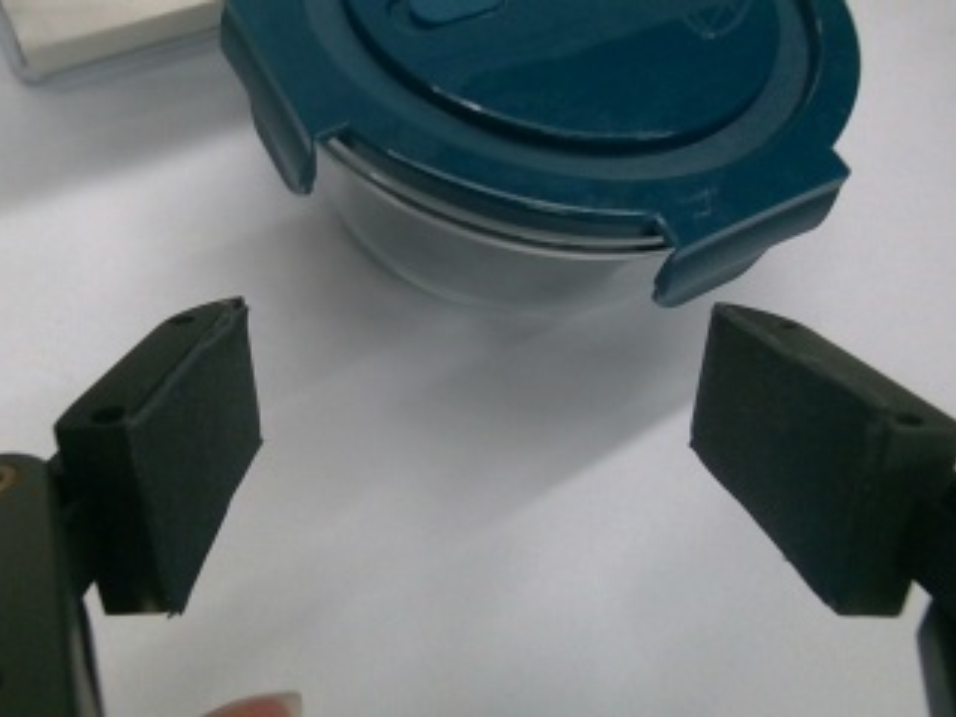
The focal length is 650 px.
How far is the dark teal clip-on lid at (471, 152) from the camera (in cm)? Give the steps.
Actual size ≈ 12.3 cm
Opposite edges: (270, 152), (832, 152)
Size in pixels = 832 - 270 = 562 px
Depth = focal length · actual size / size in pixels = 650 · 12.3 / 562 = 14.2 cm
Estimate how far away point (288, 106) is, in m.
0.131
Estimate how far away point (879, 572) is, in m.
0.079
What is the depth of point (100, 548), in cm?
7.6
